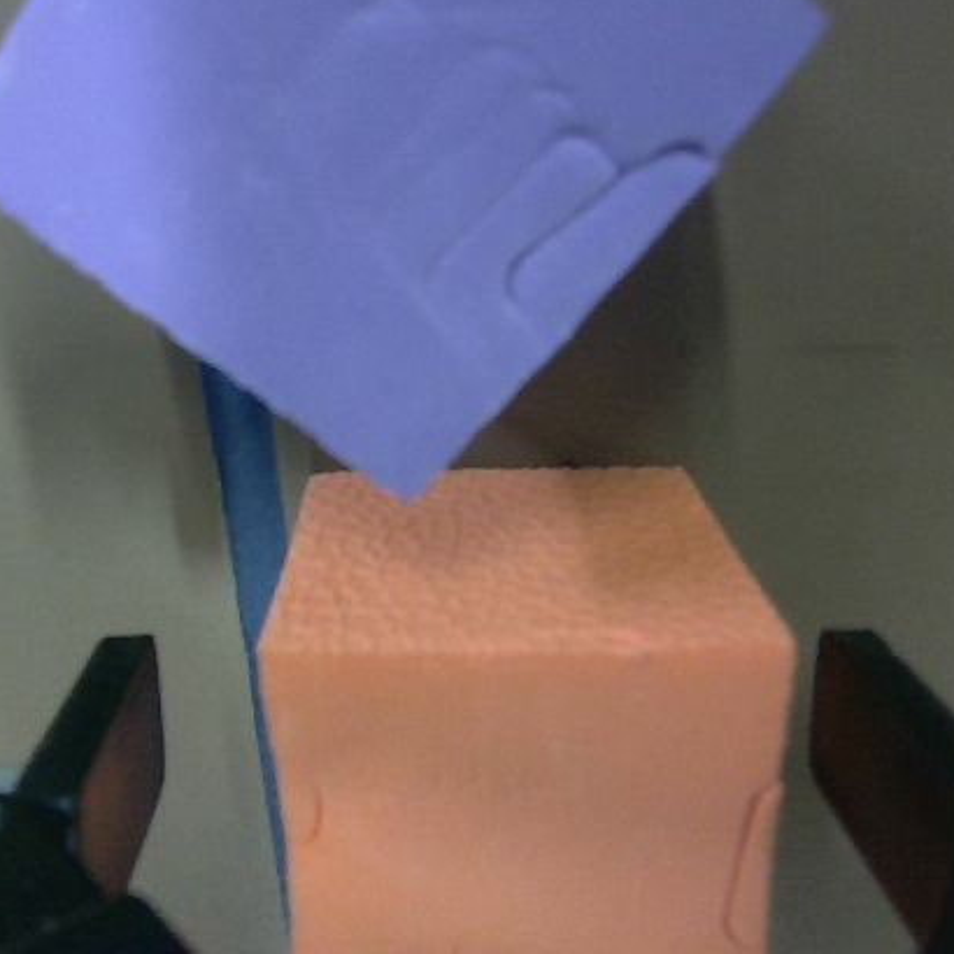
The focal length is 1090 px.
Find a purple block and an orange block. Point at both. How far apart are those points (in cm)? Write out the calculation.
Purple block: pixel (359, 103), depth ≈ 10.2 cm
Orange block: pixel (524, 668), depth ≈ 11.9 cm
Gap across the image ≈ 6.0 cm
Depth gap = 11.9 - 10.2 = 1.7 cm
Straight-line distance = √(gap across the image² + depth gap²) = √(6.0² + 1.7²) = 6.2 cm
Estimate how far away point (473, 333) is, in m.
0.108
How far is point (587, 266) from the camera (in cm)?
10.6
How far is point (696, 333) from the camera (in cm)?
16.8
